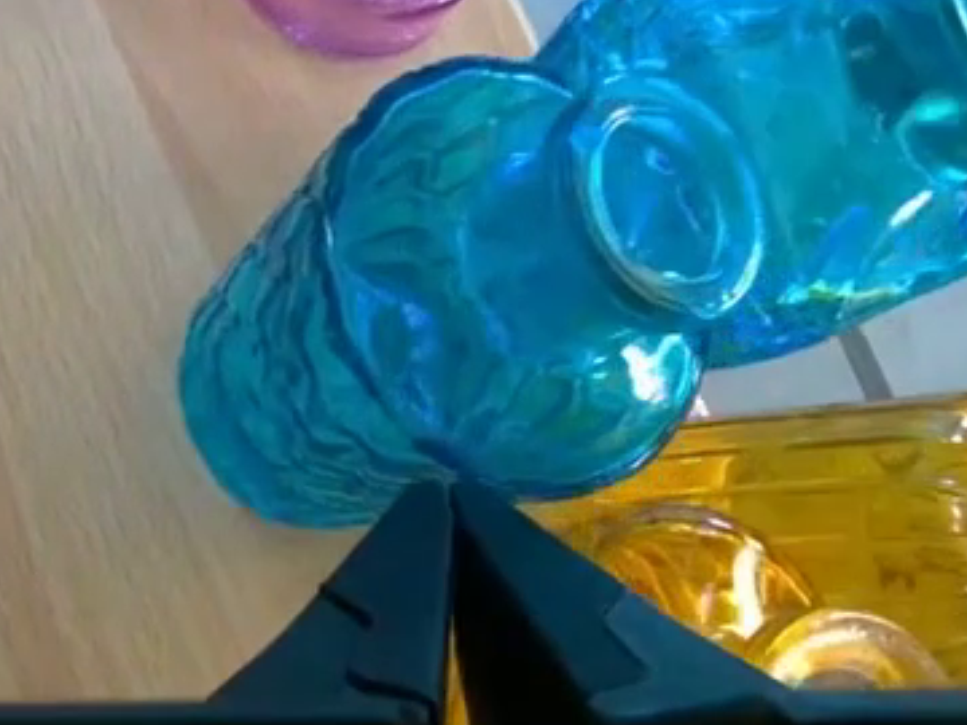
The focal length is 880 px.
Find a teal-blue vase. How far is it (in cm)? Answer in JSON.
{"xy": [600, 218], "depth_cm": 9.8}
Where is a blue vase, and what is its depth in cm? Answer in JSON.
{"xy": [460, 310], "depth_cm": 11.0}
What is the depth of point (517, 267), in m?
0.106
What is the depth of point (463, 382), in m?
0.111
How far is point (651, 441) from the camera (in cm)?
11.6
